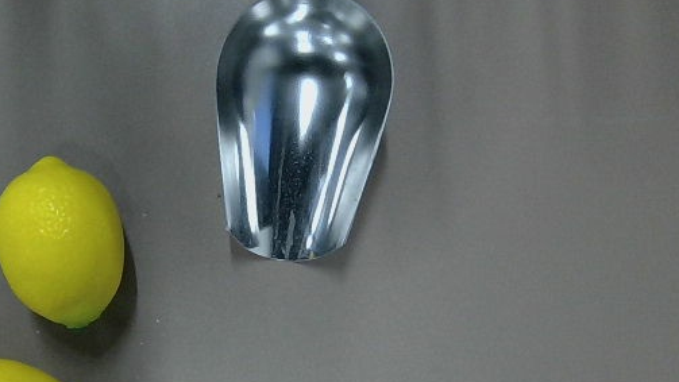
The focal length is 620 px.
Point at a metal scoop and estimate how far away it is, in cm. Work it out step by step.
Position in the image: (305, 61)
Endpoints: (218, 103), (388, 103)
Size in pixels = 388 - 218 = 170 px
Actual size ≈ 9.5 cm
Distance from the camera = focal length × actual size / size in pixels = 620 × 9.5 / 170 = 34.6 cm
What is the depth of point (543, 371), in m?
0.387
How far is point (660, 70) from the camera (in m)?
0.389
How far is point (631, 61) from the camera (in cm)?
38.8
